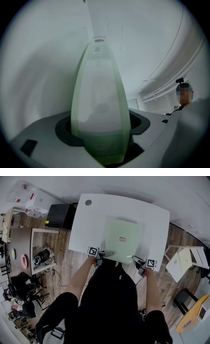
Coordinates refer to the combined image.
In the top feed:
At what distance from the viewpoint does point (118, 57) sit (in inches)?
26.36

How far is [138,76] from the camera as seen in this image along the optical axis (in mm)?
1029

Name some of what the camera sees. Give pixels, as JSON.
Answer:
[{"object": "person", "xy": [184, 95]}]

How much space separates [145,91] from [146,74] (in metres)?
1.494

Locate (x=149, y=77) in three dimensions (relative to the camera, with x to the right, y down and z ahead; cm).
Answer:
(117.4, -17.3, 103.6)

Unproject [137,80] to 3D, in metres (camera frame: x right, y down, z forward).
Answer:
(0.848, -0.096, 1.168)

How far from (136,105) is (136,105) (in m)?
0.048

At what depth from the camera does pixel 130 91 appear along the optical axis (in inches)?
69.89

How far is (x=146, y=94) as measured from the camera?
2.100 m

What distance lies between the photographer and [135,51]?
564mm

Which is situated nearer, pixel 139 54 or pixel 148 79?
pixel 139 54

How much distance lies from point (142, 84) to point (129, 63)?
102.0 centimetres

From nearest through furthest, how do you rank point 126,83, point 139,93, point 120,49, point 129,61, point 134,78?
point 120,49, point 129,61, point 134,78, point 126,83, point 139,93

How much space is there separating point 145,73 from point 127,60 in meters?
0.597

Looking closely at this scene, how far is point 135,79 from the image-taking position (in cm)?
113.0

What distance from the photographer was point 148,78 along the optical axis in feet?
3.513

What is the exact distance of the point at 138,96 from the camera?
2104 millimetres
